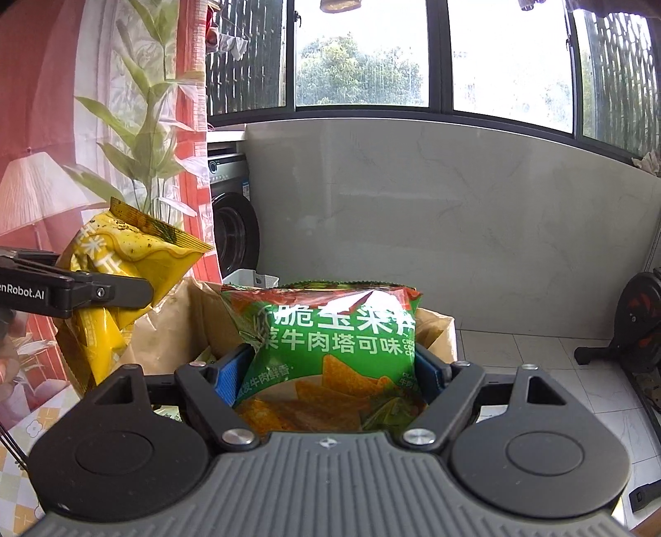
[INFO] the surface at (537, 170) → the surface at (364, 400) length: 1415 millimeters.
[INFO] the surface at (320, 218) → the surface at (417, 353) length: 1346 millimeters.
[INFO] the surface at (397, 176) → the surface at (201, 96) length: 870 millimeters.
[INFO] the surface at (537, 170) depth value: 1069 millimeters.
